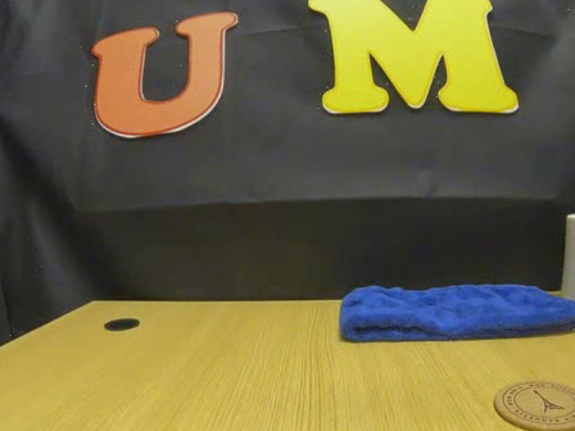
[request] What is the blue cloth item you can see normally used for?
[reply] Drying or wiping things
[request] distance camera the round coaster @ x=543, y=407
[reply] The round coaster @ x=543, y=407 sits about 23.2 cm away.
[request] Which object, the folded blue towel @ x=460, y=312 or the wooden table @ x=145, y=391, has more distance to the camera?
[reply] The folded blue towel, by depth.
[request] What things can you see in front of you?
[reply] I can see a wooden table with a folded blue towel, a round coaster and a black round piece in its surface, part of a white object at the right edge, and an orange U and a yellow M on a black backdrop.
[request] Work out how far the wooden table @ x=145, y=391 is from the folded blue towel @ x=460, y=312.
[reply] I get 36.1 cm.
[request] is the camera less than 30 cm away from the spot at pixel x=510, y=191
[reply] no
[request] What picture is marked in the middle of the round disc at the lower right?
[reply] It has a small dark picture of the Eiffel Tower in the middle.
